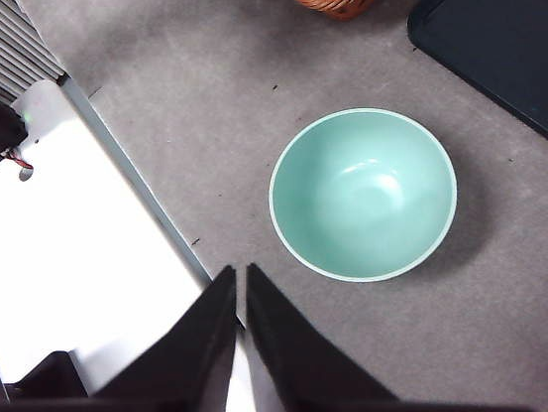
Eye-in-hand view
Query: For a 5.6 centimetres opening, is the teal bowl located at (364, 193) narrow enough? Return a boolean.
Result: False
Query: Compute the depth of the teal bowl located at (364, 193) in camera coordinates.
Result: About 34.5 centimetres.
